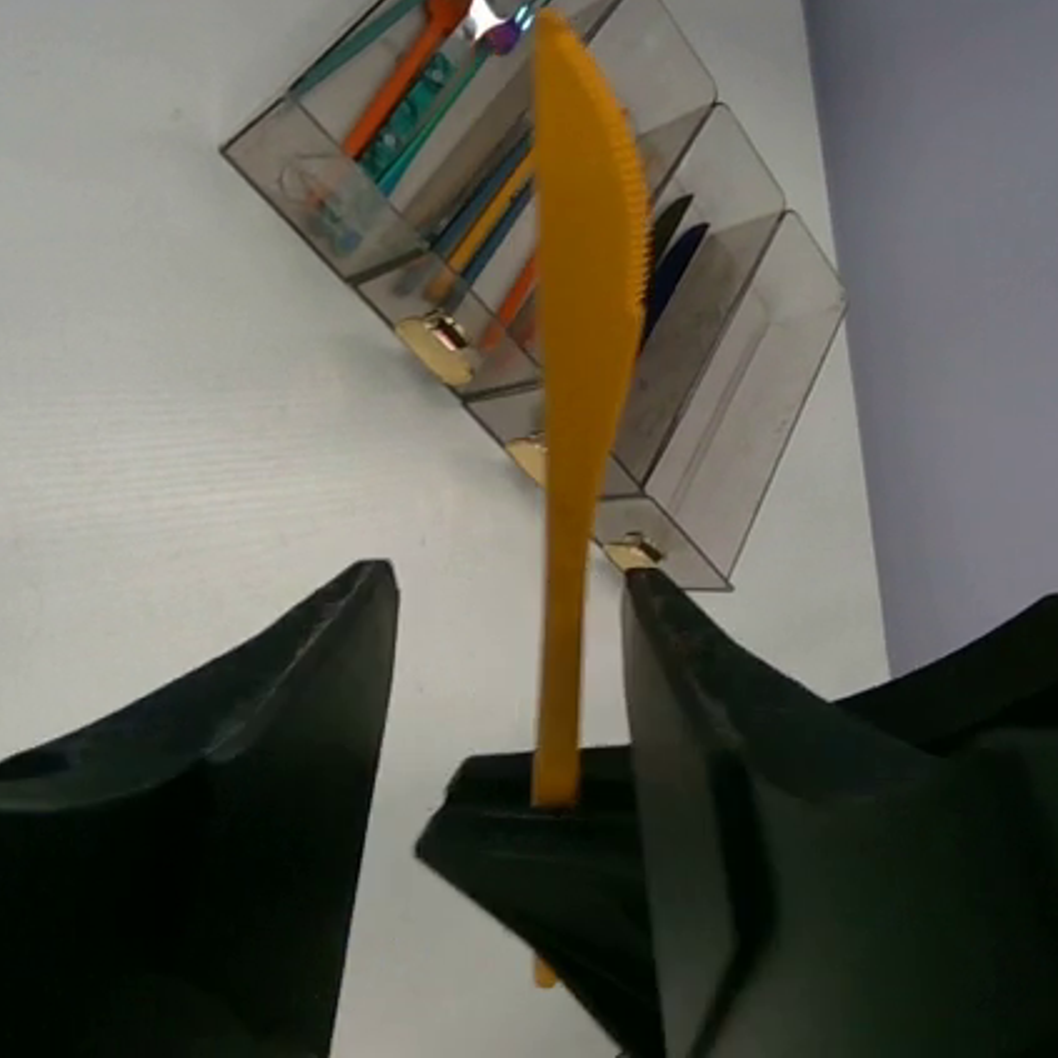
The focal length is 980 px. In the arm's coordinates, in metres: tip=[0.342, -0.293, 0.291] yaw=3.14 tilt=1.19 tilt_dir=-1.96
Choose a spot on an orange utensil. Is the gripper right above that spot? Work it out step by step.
Orange utensil: pixel (446, 6)
Spot straight below the gripper: (18, 603)
Error right in the image: about 0.162 m
Error up in the image: about 0.293 m
Image right, in the arm's axes = (cos(yaw), sin(yaw)) = (cos(3.14), sin(3.14)) = (-1.000, 0.002)
Image up, in the arm's axes = (-sin(yaw), cos(yaw)) = (-0.002, -1.000)
Move = error right * image right + error up * image up = 0.162 * (-1.000, 0.002) + 0.293 * (-0.002, -1.000) = (-0.163, -0.293) m
New position = tip + move = (0.342, -0.293) + (-0.163, -0.293) = (0.179, -0.586) m
Distance to move = sqrt((-0.163)^2 + (-0.293)^2) = 0.335 m
Lined up (within 0.02 m)? 0.335 >= 0.02, so no
